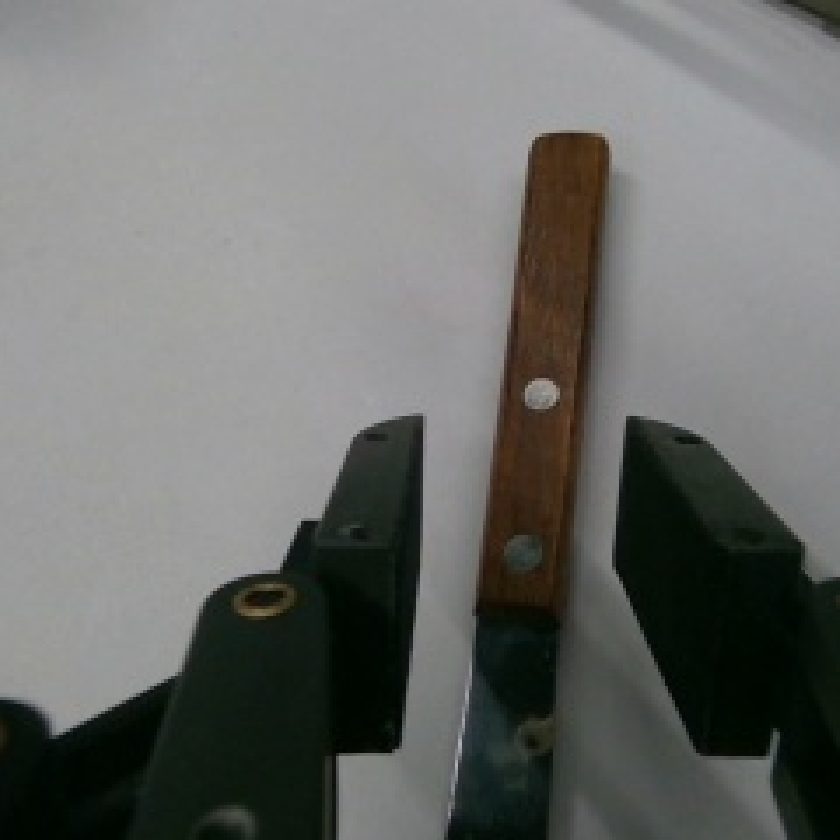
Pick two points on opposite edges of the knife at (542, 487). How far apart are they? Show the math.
True span: about 1.3 cm
Edge pixels: (492, 483), (576, 491)
Apparent span = sqrt((576 - 492)^2 + (491 - 483)^2) = 84 px
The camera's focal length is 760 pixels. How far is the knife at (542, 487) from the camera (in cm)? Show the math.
Depth = focal length * true span / apparent span = 760 * 1.3 / 84 = 11.8 cm
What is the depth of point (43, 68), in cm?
21.0
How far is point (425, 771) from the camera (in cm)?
11.2
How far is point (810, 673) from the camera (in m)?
0.06
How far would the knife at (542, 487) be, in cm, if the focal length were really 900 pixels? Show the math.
Depth = focal length * true span / apparent span = 900 * 1.3 / 84 = 13.9 cm
